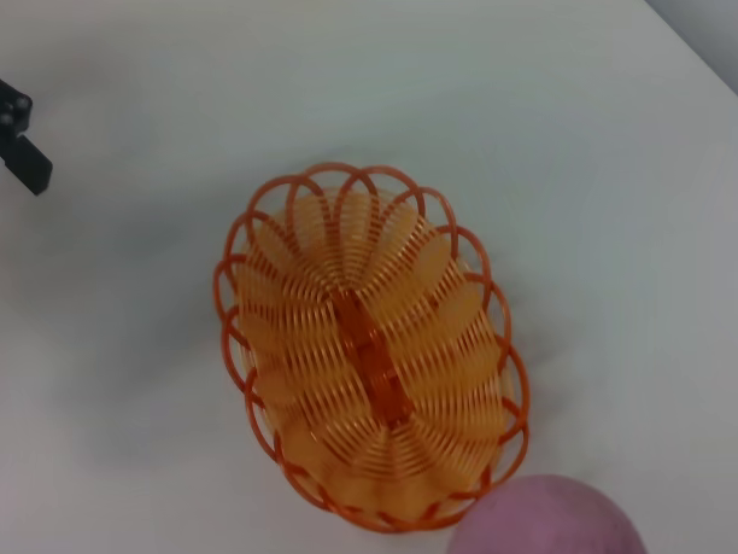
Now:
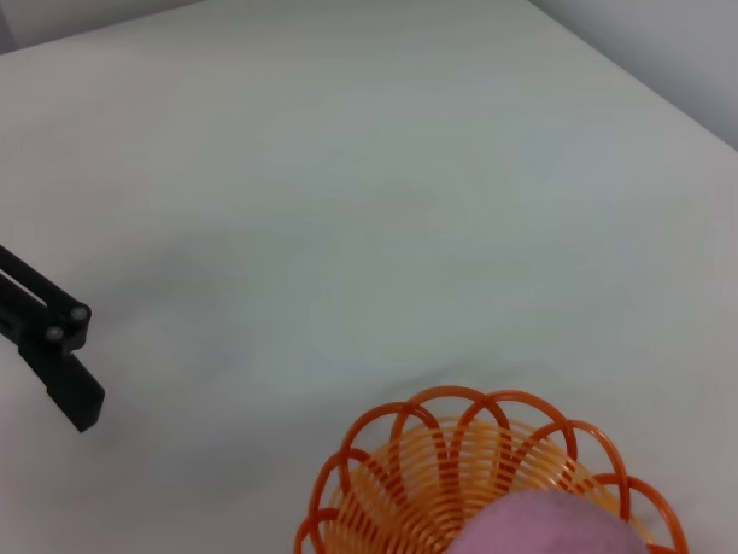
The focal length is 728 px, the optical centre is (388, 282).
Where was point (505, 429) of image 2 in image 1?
[374, 195]
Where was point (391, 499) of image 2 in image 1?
[287, 249]
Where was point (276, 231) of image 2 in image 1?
[186, 23]
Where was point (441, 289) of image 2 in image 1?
[335, 81]
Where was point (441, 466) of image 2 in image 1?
[327, 225]
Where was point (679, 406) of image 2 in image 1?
[515, 179]
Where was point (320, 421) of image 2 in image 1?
[232, 193]
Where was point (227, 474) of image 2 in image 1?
[158, 233]
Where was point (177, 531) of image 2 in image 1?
[122, 275]
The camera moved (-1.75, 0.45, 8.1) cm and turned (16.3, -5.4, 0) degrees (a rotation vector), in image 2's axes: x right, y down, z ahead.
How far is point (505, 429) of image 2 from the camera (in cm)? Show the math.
Match in image 1: (374, 195)
Lens distortion: small
Corrected for the turn = (374, 195) rotated by (-16.3, 5.4, 0) degrees = (443, 404)
Shift in x = 443 - 505 = -62 px
Pixels from centre = 443 - 388 = 55 px
Depth = (focal length × move right - pixels from centre × move ahead) / shift = (728 × (-1.75) - 55 × 8.1) / (-62) = (-1274 - 445.5) / (-62) = -1719.5 / (-62) = 27.7 cm
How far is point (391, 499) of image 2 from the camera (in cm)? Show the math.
Match in image 1: (287, 249)
Lens distortion: small
Corrected for the turn = (287, 249) rotated by (-16.3, 5.4, 0) degrees = (355, 459)
Shift in y = 459 - 499 = -40 px
Pixels from centre = 459 - 282 = 177 px
Depth = (focal length × move down - pixels from centre × move ahead) / shift = (728 × 0.45 - 177 × 8.1) / (-40) = (327.6 - 1433.7) / (-40) = -1106.1 / (-40) = 27.7 cm
